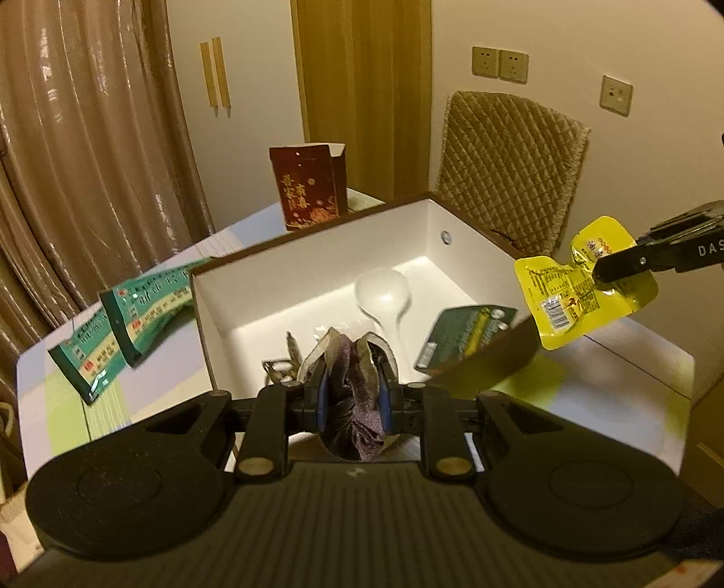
(1) Would you say the spot at (x=415, y=566) is behind the spot at (x=232, y=39), depth-wise, from the camera's view?
Solution: no
(2) Is the spot at (x=390, y=561) nearer the camera than the spot at (x=363, y=245) is?
Solution: yes
(3) Guess how far the spot at (x=201, y=41) is from the lens.
Solution: 0.747 m
(4) Say the depth of the spot at (x=136, y=435).
Solution: 0.061 m
(5) Would you say the spot at (x=245, y=191) lies more than 2.1 m from where the camera is?
Solution: no
(6) Give the 3D distance separating the spot at (x=201, y=41) and the spot at (x=136, y=435).
Solution: 1.131 m
